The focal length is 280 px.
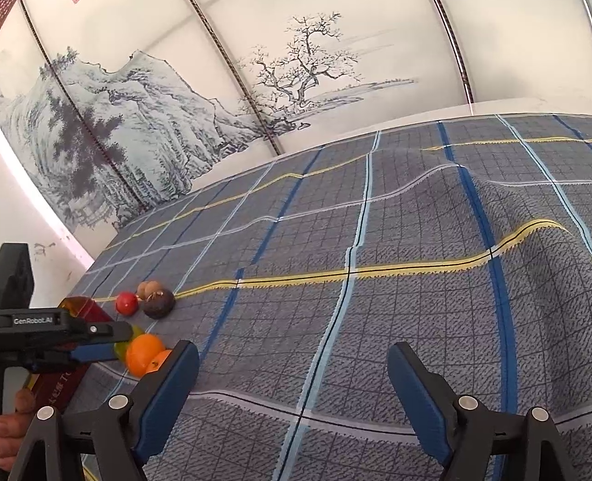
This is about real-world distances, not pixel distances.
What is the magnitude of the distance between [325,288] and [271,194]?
0.226 metres

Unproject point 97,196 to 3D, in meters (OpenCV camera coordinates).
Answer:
(-0.715, -0.177, 0.834)

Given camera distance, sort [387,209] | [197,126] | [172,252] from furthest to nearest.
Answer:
[197,126] > [172,252] > [387,209]

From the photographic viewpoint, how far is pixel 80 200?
2.782 feet

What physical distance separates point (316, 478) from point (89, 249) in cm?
130.4

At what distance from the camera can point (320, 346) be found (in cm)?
16.3

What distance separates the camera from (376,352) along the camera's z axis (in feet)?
0.470

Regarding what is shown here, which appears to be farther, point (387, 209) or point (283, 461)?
point (387, 209)

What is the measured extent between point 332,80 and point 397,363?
62.0 centimetres

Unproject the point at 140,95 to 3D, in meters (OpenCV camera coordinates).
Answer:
(-0.422, -0.411, 0.621)

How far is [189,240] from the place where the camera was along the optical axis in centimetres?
41.0

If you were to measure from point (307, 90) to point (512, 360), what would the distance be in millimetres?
640

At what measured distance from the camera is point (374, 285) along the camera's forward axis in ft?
0.608

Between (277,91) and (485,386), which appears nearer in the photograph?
(485,386)

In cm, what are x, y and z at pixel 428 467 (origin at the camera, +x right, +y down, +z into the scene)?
(5.9, 9.6, 8.2)

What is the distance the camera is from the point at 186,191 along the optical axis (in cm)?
80.7

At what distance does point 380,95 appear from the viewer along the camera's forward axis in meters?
0.551

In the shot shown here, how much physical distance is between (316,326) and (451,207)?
142 mm

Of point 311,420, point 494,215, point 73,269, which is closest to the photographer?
point 311,420

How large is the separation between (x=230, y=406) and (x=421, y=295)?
13.8 cm

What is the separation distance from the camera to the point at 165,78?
0.594 meters

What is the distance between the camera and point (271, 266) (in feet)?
0.840

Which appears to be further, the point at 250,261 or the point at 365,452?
the point at 250,261
